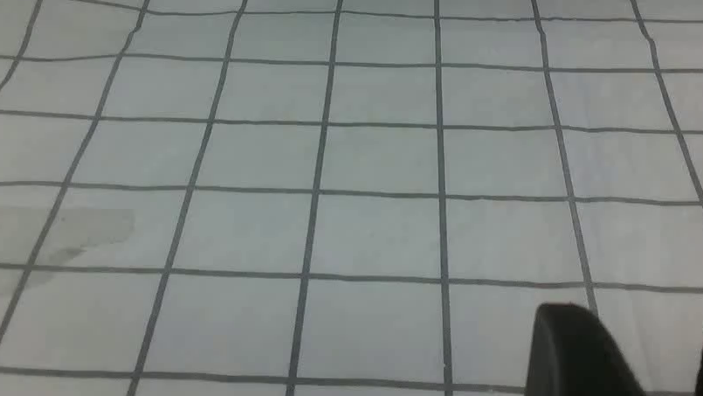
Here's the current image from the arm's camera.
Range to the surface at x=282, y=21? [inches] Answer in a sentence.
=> In this image, the depth of the surface at x=282, y=21 is roughly 14.9 in.
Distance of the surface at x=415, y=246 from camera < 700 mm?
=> yes
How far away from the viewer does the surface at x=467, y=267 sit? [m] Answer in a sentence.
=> Along the camera's viewing axis, the surface at x=467, y=267 is 0.275 m out.
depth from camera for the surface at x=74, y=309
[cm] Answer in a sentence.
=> The surface at x=74, y=309 has a depth from the camera of 26.6 cm.
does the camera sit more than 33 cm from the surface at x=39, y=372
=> no
